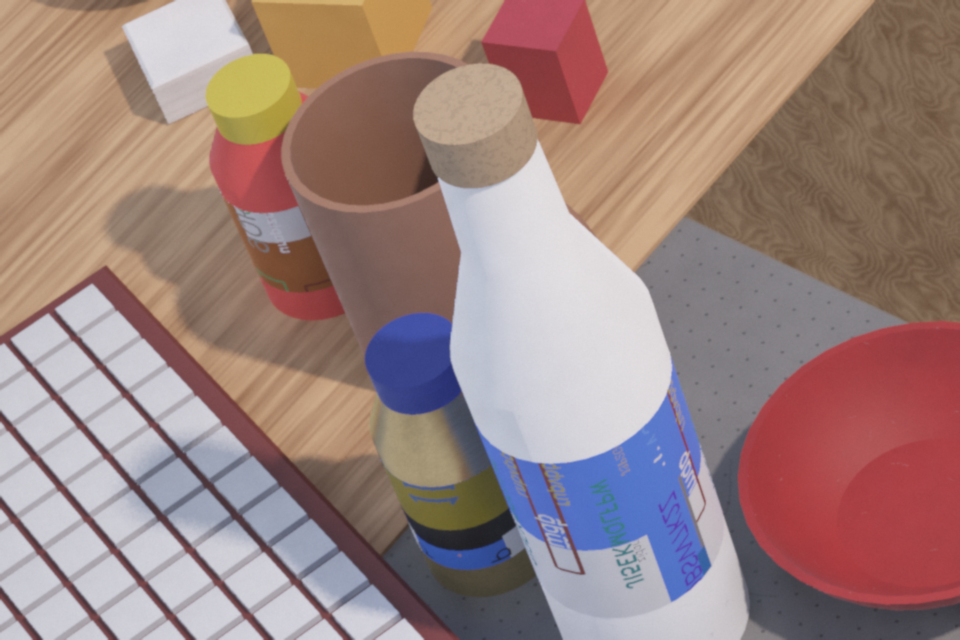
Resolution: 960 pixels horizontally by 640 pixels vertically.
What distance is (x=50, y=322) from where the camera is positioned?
118.3 cm

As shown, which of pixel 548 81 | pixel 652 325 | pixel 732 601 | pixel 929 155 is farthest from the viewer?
pixel 929 155

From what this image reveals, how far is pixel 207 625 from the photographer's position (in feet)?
3.515

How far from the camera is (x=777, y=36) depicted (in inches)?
47.58

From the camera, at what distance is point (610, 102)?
120.8 centimetres

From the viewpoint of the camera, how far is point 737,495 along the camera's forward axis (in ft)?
3.527

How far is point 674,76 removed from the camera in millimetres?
1209

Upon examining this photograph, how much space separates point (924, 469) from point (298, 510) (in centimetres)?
20.4

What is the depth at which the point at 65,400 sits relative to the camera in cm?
115.5

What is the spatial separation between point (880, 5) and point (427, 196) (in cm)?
67.8

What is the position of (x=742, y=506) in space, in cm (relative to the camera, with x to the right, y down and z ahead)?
(8.1, 5.8, 103.1)

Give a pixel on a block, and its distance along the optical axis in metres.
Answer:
(185, 51), 1.254 metres

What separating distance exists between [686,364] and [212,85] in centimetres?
18.5

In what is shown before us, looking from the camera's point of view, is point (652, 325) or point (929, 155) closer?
point (652, 325)

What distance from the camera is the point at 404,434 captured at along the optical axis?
102.4 centimetres

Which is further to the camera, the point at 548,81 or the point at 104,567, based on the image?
the point at 548,81

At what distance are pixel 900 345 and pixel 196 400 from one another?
244 mm

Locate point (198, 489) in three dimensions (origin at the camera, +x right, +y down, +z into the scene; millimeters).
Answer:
(-94, 57, 1113)
